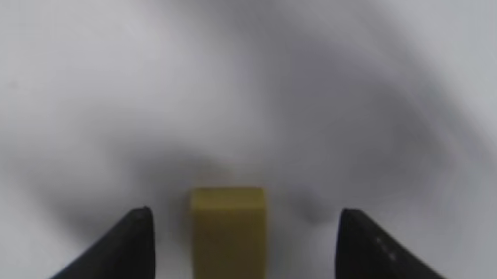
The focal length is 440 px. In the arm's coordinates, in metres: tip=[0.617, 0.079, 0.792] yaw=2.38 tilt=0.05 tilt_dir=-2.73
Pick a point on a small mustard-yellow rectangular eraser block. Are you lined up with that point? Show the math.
Small mustard-yellow rectangular eraser block: at (228, 258)
Where the gripper would land: (243, 235)
Gap right in the picture ≈ -0.004 m
Gap up in the picture ≈ -0.008 m
Picture right, in the arm's axes = (cos(yaw), sin(yaw)) = (cos(2.38), sin(2.38)) = (-0.724, 0.690)
Picture up, in the arm's axes = (-sin(yaw), cos(yaw)) = (-0.690, -0.724)
Move = gap right · picture right + gap up · picture up = -0.004 · (-0.724, 0.690) + (-0.008) · (-0.690, -0.724) = (0.008, 0.003) m
Target = tip + move = (0.617, 0.079) + (0.008, 0.003) = (0.625, 0.082) m
Distance to move = √(0.008² + 0.003²) = 0.009 m
Lined up (within 0.02 m)? 0.009 < 0.02, so yes
